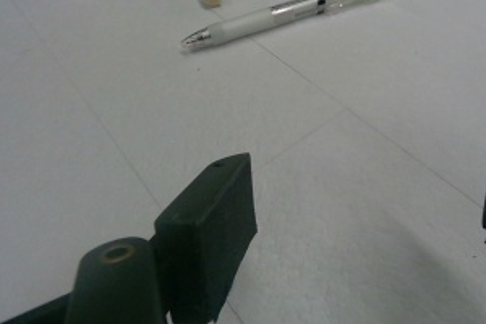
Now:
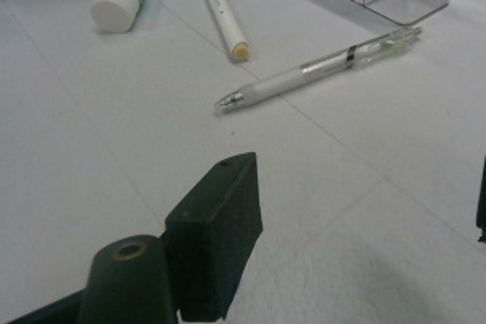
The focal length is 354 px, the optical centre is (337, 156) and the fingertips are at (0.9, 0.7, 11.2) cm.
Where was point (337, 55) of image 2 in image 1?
out of view
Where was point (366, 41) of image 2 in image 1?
out of view
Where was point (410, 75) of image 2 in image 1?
[382, 20]
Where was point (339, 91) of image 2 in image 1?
[310, 34]
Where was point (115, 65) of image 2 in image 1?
[86, 9]
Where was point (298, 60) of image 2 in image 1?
[269, 4]
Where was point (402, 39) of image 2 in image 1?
out of view
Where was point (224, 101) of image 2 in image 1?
[191, 38]
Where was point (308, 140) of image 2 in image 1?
[274, 76]
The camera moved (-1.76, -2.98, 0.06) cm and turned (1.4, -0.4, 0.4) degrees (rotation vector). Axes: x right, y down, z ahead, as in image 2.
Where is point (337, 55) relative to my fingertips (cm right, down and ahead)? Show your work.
In image 1: out of view, so can't triangulate
Estimated depth ≈ 22.1 cm
Right of the camera = (x - centre x) × depth / focal length = (337 - 337) × 22.1 / 354 = 0.0 cm
Down from the camera = (y - centre y) × depth / focal length = (55 - 156) × 22.1 / 354 = -6.3 cm
From the fingertips = (right, down, depth) - fingertips = (0.0, -6.3, 22.1) - (0.9, 0.7, 11.2) = (-0.9, -7.0, 10.9) cm
Would the fingertips close on that exact spot? no
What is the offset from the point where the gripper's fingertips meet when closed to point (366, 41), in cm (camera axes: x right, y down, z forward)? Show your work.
In image 1: out of view, so can't triangulate
Estimated depth ≈ 23.1 cm
Right of the camera = (x - centre x) × depth / focal length = (366 - 337) × 23.1 / 354 = 1.9 cm
Down from the camera = (y - centre y) × depth / focal length = (41 - 156) × 23.1 / 354 = -7.5 cm
From the fingertips = (right, down, depth) - fingertips = (1.9, -7.5, 23.1) - (0.9, 0.7, 11.2) = (1.0, -8.2, 11.9) cm
Would the fingertips close on that exact spot? no
